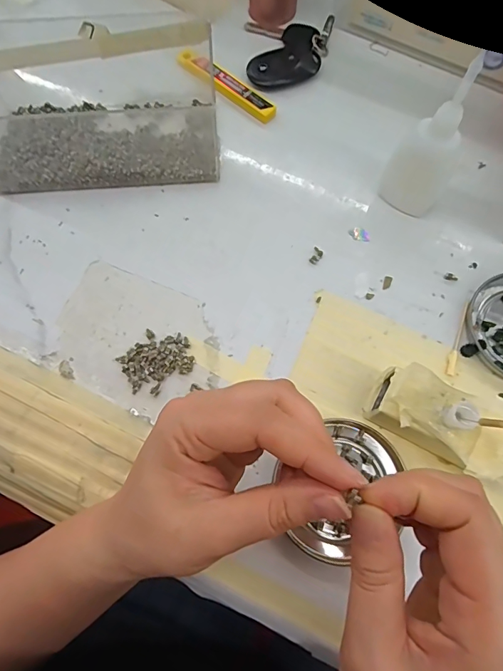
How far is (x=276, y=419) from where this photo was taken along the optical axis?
169 mm

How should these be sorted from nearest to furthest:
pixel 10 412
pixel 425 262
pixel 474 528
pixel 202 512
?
pixel 474 528, pixel 202 512, pixel 10 412, pixel 425 262

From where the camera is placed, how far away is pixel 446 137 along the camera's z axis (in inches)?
10.44

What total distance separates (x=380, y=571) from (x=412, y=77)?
38.7cm

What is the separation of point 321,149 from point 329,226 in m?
0.07

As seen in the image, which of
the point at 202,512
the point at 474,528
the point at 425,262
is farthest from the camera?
the point at 425,262

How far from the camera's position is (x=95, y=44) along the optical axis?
0.31 metres

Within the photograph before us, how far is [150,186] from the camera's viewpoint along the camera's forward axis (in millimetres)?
329

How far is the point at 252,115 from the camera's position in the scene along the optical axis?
1.149 ft

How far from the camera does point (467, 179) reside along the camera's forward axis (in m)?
0.34

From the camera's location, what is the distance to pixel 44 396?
0.27 metres

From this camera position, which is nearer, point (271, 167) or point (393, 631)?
point (393, 631)

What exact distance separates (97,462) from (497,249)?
314 mm

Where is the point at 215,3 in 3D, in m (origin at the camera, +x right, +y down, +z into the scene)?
(-0.032, -0.292, 0.373)

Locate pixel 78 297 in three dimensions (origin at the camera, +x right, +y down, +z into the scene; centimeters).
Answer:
(-12.2, -2.7, 30.0)

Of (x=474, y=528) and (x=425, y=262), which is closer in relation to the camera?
(x=474, y=528)

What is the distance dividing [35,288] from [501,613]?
31.5 cm

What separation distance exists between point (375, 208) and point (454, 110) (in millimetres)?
85

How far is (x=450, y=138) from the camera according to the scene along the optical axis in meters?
0.27

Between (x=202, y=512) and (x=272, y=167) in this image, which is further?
(x=272, y=167)

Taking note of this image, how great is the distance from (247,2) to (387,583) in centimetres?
46.1

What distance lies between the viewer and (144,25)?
0.973ft

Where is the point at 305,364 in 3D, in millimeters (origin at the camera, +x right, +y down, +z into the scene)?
(36, 19, 284)
